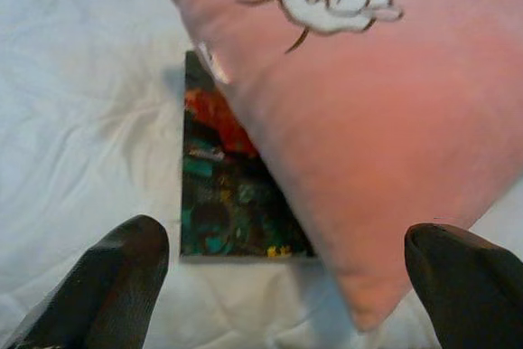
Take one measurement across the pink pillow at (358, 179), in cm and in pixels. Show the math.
Actual span ~ 17.9 cm
Endpoints: (358, 34), (358, 324)
Apparent span = 324 - 34 = 290 px
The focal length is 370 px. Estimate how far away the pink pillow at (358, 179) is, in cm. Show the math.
Depth = focal length * actual span / apparent span = 370 * 17.9 / 290 = 22.8 cm
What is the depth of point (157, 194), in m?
0.293
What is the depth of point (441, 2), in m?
0.246
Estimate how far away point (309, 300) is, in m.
0.295
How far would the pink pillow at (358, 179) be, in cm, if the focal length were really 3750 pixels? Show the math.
Depth = focal length * actual span / apparent span = 3750 * 17.9 / 290 = 231.5 cm
